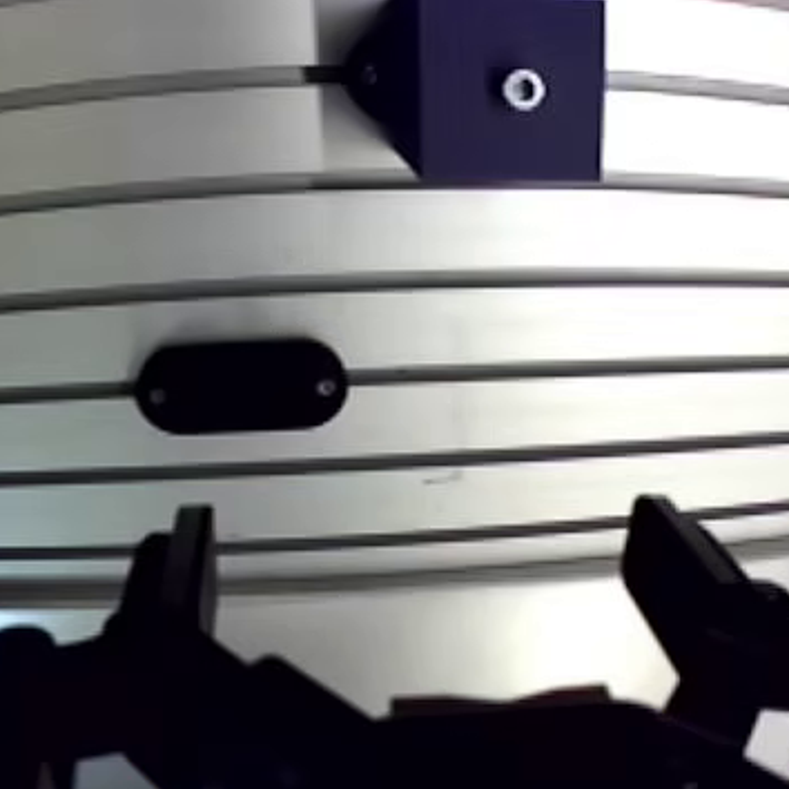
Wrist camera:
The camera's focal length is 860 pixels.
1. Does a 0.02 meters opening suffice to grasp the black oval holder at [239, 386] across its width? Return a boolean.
false
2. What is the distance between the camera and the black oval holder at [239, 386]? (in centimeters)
The black oval holder at [239, 386] sits about 41.6 centimeters away.
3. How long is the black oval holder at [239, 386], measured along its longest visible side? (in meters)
That's around 0.106 meters.
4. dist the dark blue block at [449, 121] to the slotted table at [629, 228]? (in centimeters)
Somewhere around 14.2 centimeters.
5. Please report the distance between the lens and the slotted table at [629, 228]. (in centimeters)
I'd say 39.0 centimeters.
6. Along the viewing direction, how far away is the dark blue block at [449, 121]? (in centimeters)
Close to 30.2 centimeters.
